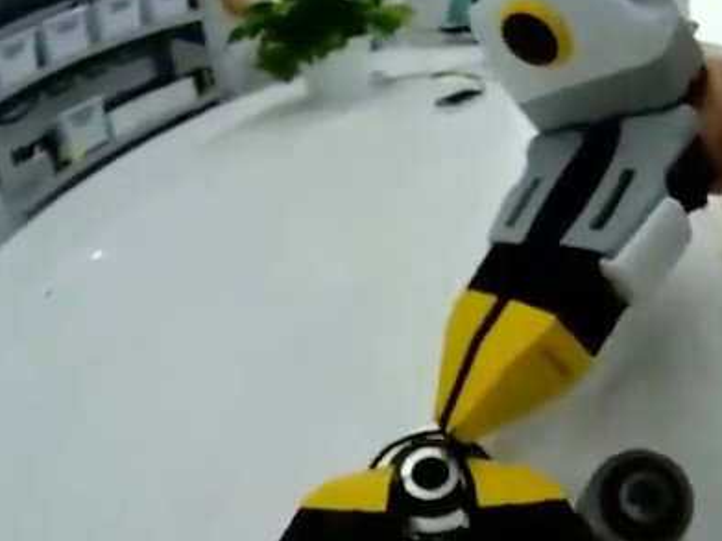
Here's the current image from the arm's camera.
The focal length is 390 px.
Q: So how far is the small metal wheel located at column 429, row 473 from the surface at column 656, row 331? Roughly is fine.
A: About 6 in.
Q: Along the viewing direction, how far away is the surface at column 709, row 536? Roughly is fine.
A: About 3 in.
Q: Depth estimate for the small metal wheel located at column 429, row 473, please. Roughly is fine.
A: About 5 in.
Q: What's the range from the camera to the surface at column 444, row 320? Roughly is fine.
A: About 8 in.
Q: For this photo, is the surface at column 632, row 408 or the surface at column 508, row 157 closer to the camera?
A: The surface at column 632, row 408.
